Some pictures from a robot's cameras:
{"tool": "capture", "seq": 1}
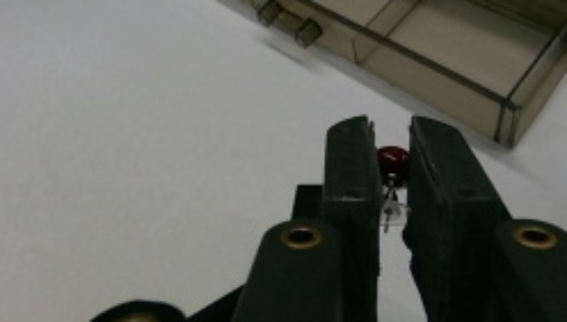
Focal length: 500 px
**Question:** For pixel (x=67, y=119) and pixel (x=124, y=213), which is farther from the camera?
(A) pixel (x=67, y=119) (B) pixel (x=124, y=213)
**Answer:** (A) pixel (x=67, y=119)

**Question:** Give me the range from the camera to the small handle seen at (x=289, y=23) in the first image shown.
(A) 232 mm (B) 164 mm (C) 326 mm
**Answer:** (A) 232 mm

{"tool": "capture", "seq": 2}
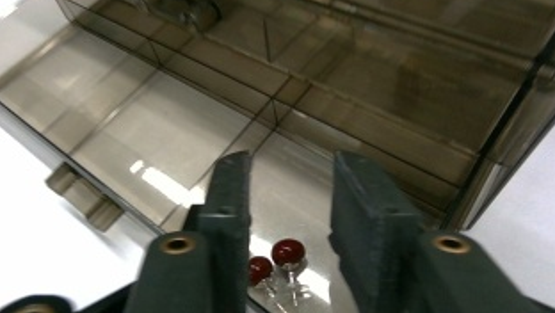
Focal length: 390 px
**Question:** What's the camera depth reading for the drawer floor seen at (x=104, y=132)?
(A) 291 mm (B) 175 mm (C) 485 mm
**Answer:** (B) 175 mm

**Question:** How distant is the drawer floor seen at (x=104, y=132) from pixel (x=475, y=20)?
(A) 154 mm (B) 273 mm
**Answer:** (A) 154 mm

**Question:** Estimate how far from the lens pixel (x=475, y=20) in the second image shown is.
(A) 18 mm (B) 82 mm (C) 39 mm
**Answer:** (B) 82 mm

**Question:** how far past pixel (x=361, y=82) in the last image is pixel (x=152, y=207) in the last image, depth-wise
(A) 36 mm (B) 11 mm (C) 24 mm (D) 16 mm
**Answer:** (A) 36 mm

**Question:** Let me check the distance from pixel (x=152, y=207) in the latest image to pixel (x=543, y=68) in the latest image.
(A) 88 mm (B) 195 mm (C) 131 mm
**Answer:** (C) 131 mm

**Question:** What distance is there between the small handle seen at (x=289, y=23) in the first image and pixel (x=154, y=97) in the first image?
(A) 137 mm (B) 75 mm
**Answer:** (B) 75 mm

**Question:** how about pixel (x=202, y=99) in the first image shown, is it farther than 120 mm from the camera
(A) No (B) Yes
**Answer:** (B) Yes

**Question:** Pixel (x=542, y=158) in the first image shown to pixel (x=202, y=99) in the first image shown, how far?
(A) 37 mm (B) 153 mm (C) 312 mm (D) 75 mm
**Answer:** (B) 153 mm

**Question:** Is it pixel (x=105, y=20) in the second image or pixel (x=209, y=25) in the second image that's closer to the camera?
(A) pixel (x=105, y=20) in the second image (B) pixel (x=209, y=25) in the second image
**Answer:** (B) pixel (x=209, y=25) in the second image

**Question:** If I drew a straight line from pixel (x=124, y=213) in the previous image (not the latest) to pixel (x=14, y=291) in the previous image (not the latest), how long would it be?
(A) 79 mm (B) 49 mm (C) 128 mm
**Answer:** (B) 49 mm

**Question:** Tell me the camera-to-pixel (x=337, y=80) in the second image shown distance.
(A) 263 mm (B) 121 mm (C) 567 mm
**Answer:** (B) 121 mm

